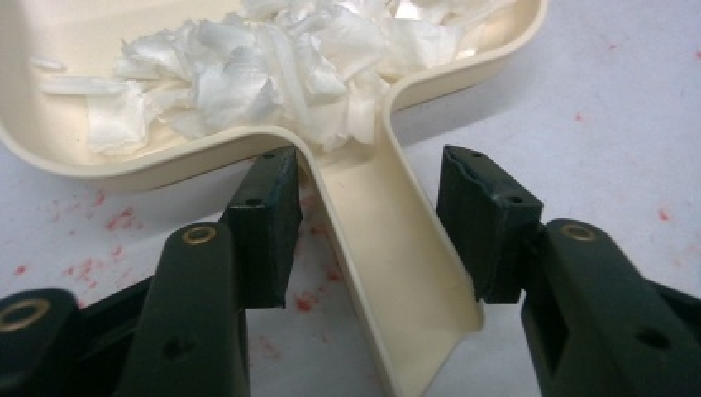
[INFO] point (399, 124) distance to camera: 4.8 in.
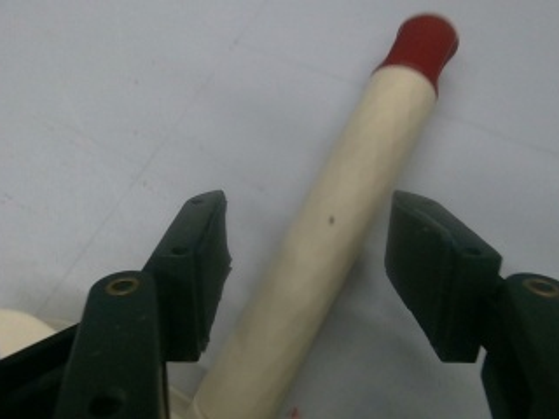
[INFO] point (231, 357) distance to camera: 4.0 in.
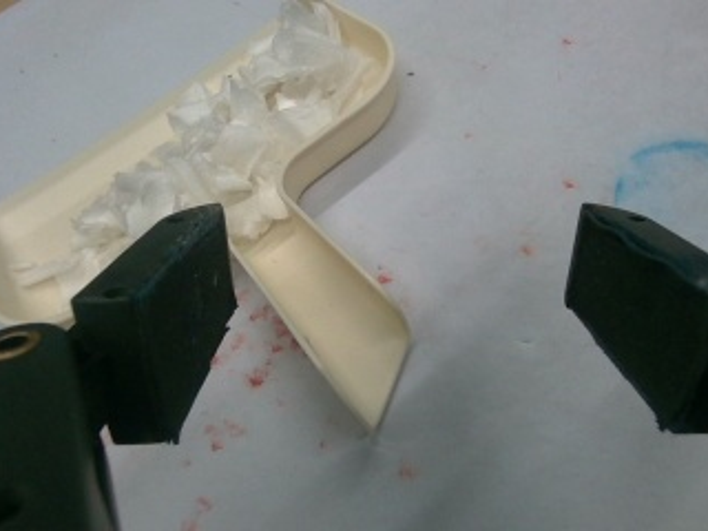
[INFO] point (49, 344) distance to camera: 2.8 in.
